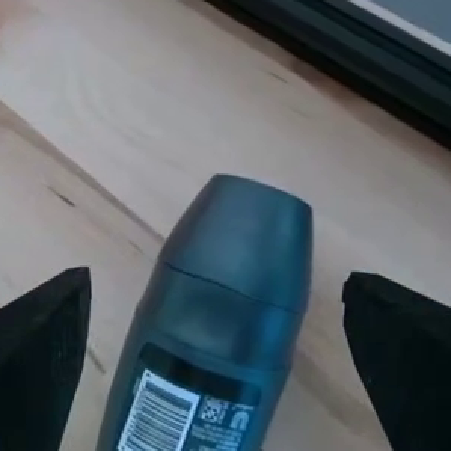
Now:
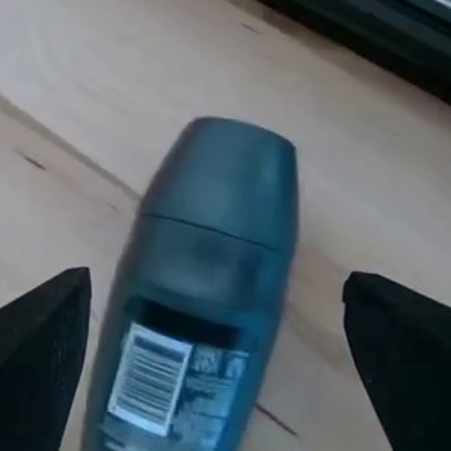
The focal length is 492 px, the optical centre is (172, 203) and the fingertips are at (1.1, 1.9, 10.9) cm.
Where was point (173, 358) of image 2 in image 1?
[181, 406]
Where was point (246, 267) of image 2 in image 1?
[255, 325]
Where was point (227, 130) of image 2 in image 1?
[245, 190]
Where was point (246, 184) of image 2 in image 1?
[260, 244]
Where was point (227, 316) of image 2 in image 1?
[234, 370]
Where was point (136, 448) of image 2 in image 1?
out of view
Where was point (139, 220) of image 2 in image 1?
[159, 267]
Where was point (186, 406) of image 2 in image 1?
out of view
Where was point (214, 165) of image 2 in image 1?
[231, 223]
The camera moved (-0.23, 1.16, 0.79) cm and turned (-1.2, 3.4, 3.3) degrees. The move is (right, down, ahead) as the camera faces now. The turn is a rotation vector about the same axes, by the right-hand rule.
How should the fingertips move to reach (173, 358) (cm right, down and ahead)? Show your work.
Match in image 1: (181, 406)
Lens distortion: small
With the camera's turn undone = (181, 406) rotated by (1.2, -3.4, -3.3) degrees = (163, 394)
Disparity in y = 394 - 358 = 36 px
Pixels from centre = 394 - 203 = 191 px
Depth = (focal length * move down - pixels from centre * move ahead) / disparity = (492 * 1.16 - 191 * 0.79) / 36 = (570.72 - 150.89) / 36 = 419.83 / 36 = 11.7 cm
Right of the camera = (x - centre x) * depth / focal length = (173 - 172) * 11.7 / 492 = 0.0 cm
Down from the camera = (y - centre y) * depth / focal length = (358 - 203) * 11.7 / 492 = 3.7 cm
From the fingertips = (right, down, depth) - fingertips = (0.0, 3.7, 11.7) - (1.1, 1.9, 10.9) = (-1.1, 1.8, 0.8) cm
If I closed now, would that point be between the fingertips? no
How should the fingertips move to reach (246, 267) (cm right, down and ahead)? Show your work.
Match in image 1: (255, 325)
Lens distortion: small
With the camera's turn undone = (255, 325) rotated by (1.2, -3.4, -3.3) degrees = (231, 309)
Disparity in y = 309 - 267 = 42 px
Pixels from centre = 309 - 203 = 106 px
Depth = (focal length * move down - pixels from centre * move ahead) / disparity = (492 * 1.16 - 106 * 0.79) / 42 = (570.72 - 83.74) / 42 = 486.98 / 42 = 11.6 cm
Right of the camera = (x - centre x) * depth / focal length = (246 - 172) * 11.6 / 492 = 1.7 cm
Down from the camera = (y - centre y) * depth / focal length = (267 - 203) * 11.6 / 492 = 1.5 cm
From the fingertips = (right, down, depth) - fingertips = (1.7, 1.5, 11.6) - (1.1, 1.9, 10.9) = (0.6, -0.4, 0.7) cm
If I closed now, would that point be between the fingertips? maybe
